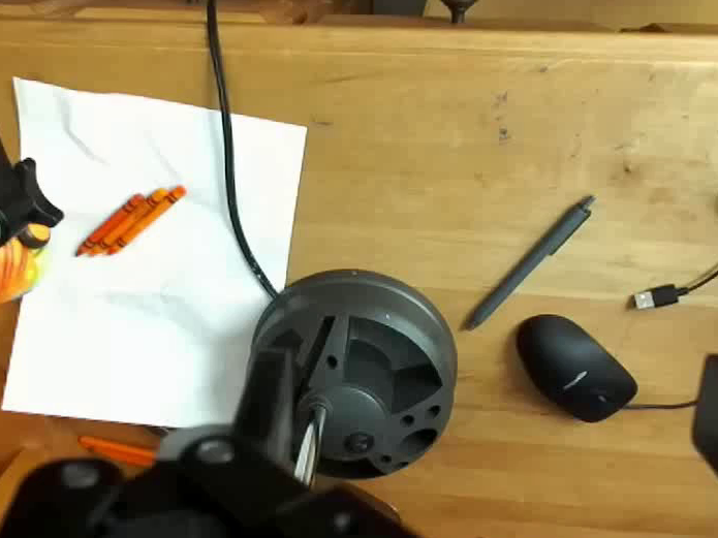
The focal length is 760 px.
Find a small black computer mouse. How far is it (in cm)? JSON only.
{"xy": [578, 374], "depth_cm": 58.0}
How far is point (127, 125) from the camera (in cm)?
56.0
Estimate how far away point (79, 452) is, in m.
0.70
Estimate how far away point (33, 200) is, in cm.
34.9
